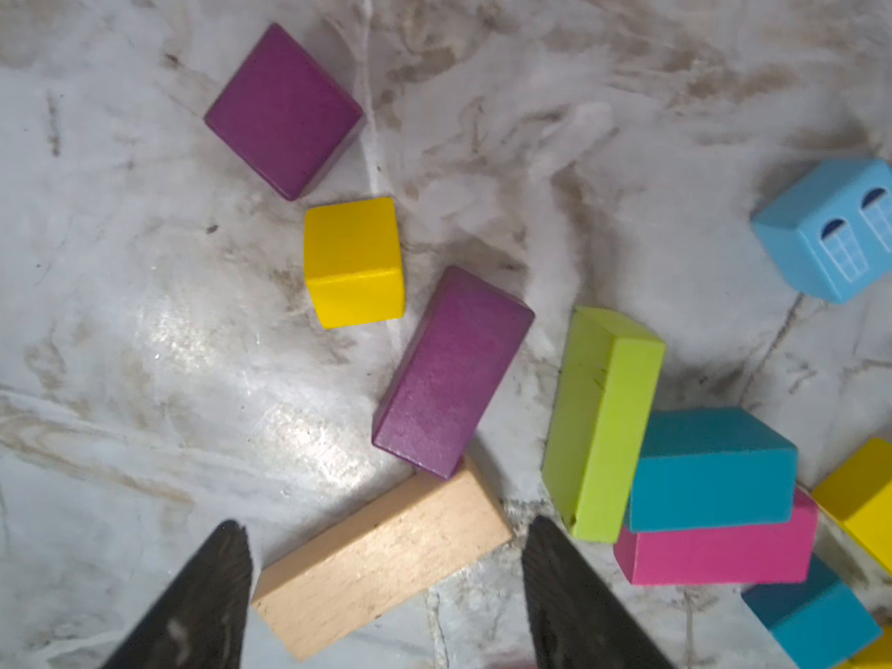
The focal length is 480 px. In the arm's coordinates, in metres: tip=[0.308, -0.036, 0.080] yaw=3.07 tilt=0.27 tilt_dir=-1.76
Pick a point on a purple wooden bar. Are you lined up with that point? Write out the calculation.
Purple wooden bar: pixel (452, 371)
Spot straight below the gripper: (382, 402)
Error right in the image ≈ 0.022 m
Error up in the image ≈ 0.010 m
Image right, in the arm's axes = (cos(yaw), sin(yaw)) = (cos(3.07), sin(3.07)) = (-0.997, 0.072)
Image up, in the arm's axes = (-sin(yaw), cos(yaw)) = (-0.072, -0.997)
Move = error right × image right + error up × image up = 0.022 × (-0.997, 0.072) + 0.010 × (-0.072, -0.997) = (-0.023, -0.008) m
New position = tip + move = (0.308, -0.036) + (-0.023, -0.008) = (0.285, -0.044) m
Length of the move = √((-0.023)² + (-0.008)²) = 0.024 m
Lined up (within 0.02 m)? 0.024 ≥ 0.02, so no
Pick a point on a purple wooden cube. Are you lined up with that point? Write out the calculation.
Purple wooden cube: pixel (282, 111)
Spot straight below the gripper: (382, 402)
Error right in the image ≈ -0.025 m
Error up in the image ≈ 0.081 m
Image right, in the arm's axes = (cos(yaw), sin(yaw)) = (cos(3.07), sin(3.07)) = (-0.997, 0.072)
Image up, in the arm's axes = (-sin(yaw), cos(yaw)) = (-0.072, -0.997)
Move = error right × image right + error up × image up = -0.025 × (-0.997, 0.072) + 0.081 × (-0.072, -0.997) = (0.019, -0.083) m
New position = tip + move = (0.308, -0.036) + (0.019, -0.083) = (0.327, -0.119) m
Length of the move = √(0.019² + (-0.083)²) = 0.085 m
Lined up (within 0.02 m)? 0.085 ≥ 0.02, so no
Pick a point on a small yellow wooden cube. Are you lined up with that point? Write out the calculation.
Small yellow wooden cube: pixel (354, 262)
Spot straight below the gripper: (382, 402)
Error right in the image ≈ -0.008 m
Error up in the image ≈ 0.043 m
Image right, in the arm's axes = (cos(yaw), sin(yaw)) = (cos(3.07), sin(3.07)) = (-0.997, 0.072)
Image up, in the arm's axes = (-sin(yaw), cos(yaw)) = (-0.072, -0.997)
Move = error right × image right + error up × image up = -0.008 × (-0.997, 0.072) + 0.043 × (-0.072, -0.997) = (0.005, -0.043) m
New position = tip + move = (0.308, -0.036) + (0.005, -0.043) = (0.313, -0.079) m
Length of the move = √(0.005² + (-0.043)²) = 0.043 m
Lined up (within 0.02 m)? 0.043 ≥ 0.02, so no
